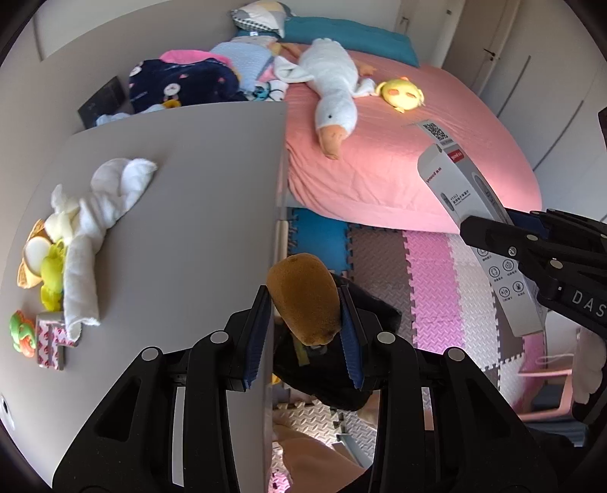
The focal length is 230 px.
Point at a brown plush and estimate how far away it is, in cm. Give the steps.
Location: (302, 288)
Edge pixels: (287, 258), (329, 342)
Span in the image = √((329 − 287)² + (342 − 258)²) = 94 px
True span ≈ 4.3 cm
Depth = focal length × true span ÷ span in the image = 230 × 4.3 ÷ 94 = 10.5 cm
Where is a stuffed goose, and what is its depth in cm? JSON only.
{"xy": [334, 72], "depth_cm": 74.7}
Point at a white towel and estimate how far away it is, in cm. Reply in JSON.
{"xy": [121, 180], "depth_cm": 19.5}
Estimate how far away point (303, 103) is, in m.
0.776
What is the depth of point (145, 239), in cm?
18.8
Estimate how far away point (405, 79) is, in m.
0.825
